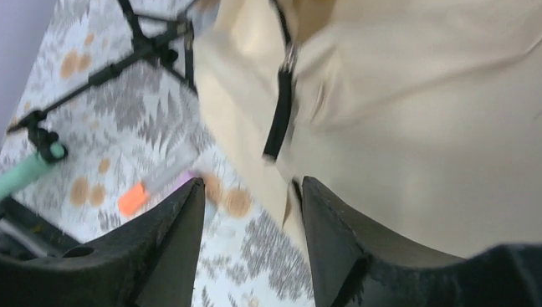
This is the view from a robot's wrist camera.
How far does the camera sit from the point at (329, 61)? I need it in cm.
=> 18.5 cm
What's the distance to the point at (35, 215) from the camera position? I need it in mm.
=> 517 mm
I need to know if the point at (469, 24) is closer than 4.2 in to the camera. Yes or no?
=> No
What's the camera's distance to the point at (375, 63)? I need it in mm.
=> 180 mm
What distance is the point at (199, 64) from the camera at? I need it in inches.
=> 12.7 in
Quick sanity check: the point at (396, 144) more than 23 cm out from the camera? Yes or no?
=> No
